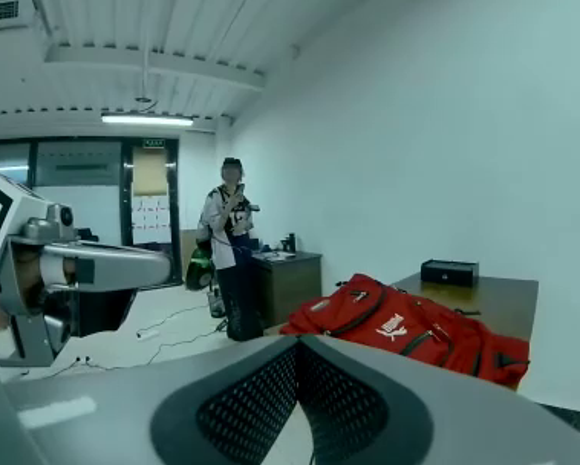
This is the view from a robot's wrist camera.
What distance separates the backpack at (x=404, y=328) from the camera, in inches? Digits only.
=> 17.6
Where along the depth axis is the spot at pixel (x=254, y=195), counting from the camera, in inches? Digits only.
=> 118.0
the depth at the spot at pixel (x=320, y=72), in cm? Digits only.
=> 176.1
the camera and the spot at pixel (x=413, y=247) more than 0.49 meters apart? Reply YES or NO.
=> YES.
